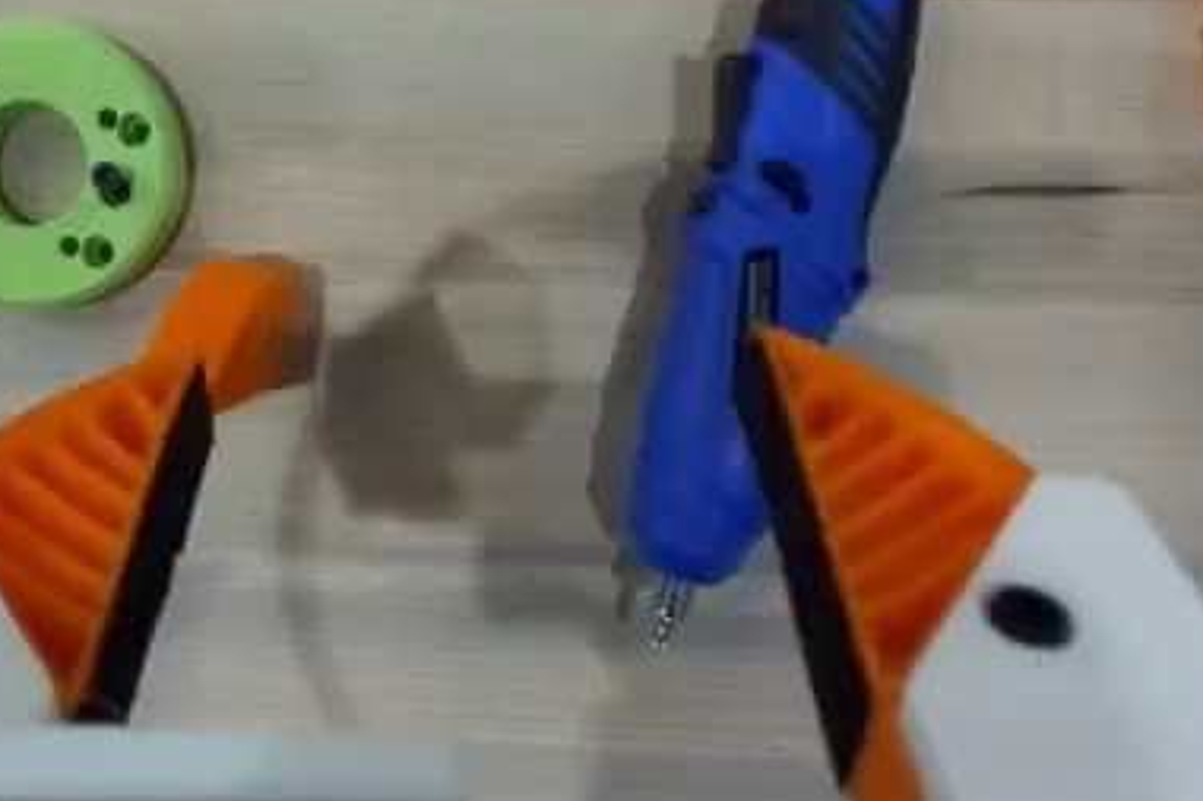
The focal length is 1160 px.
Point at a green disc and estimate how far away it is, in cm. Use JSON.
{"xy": [23, 68], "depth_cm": 35.0}
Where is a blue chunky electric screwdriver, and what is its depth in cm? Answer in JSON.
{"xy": [818, 87], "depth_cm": 32.1}
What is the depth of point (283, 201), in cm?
36.7
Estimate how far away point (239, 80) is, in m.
0.367
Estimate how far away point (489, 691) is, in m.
0.368
